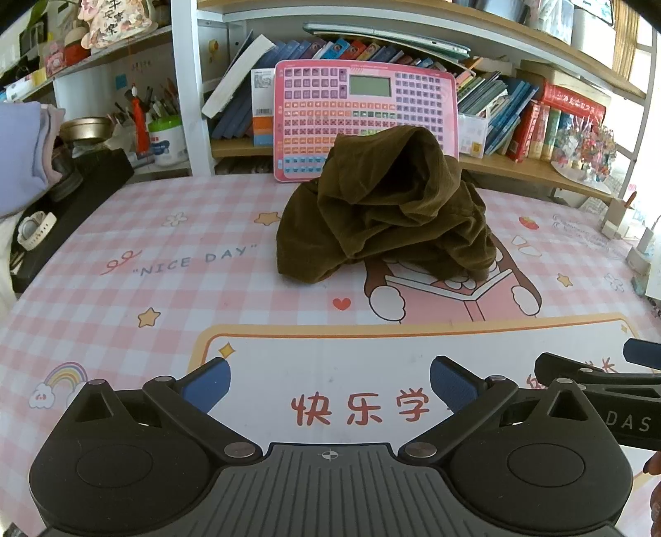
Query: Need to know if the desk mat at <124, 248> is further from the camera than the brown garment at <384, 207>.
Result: Yes.
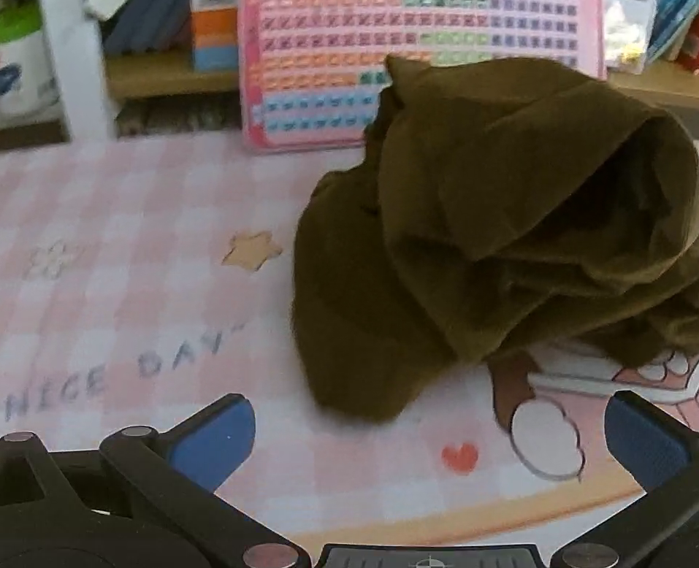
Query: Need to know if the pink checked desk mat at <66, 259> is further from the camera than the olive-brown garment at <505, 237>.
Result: Yes.
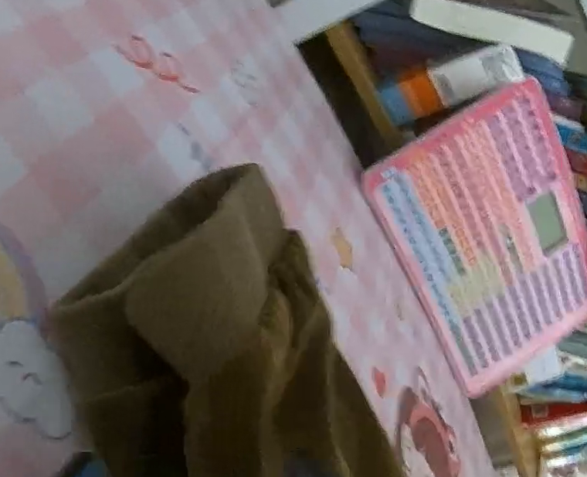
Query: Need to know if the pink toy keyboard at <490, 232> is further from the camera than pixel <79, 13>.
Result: Yes.
